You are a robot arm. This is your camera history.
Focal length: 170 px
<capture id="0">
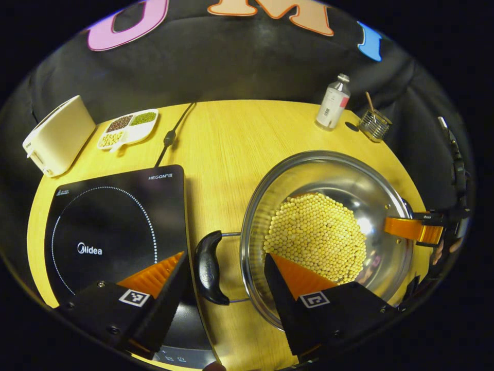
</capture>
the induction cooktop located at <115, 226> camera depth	143 mm.
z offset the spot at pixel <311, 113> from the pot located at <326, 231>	230 mm.
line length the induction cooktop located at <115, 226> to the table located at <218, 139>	257 mm.
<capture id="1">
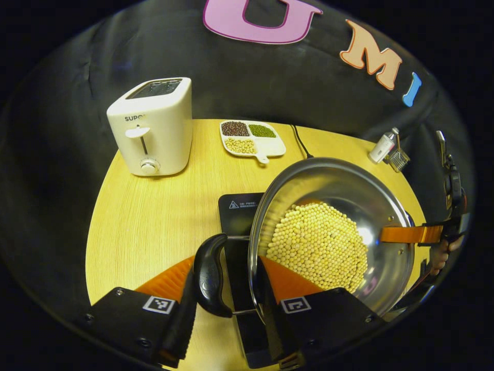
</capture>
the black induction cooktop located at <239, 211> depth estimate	212 mm.
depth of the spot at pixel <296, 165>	177 mm.
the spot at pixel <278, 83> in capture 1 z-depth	361 mm.
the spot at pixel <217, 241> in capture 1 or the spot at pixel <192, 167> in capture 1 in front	The spot at pixel <217, 241> in capture 1.
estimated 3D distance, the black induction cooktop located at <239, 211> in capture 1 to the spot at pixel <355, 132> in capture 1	686 mm.
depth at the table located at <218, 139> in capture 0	316 mm.
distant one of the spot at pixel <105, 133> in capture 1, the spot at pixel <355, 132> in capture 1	The spot at pixel <355, 132> in capture 1.
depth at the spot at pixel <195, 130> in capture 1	384 mm.
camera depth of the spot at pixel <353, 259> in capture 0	189 mm.
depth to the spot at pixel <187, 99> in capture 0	391 mm.
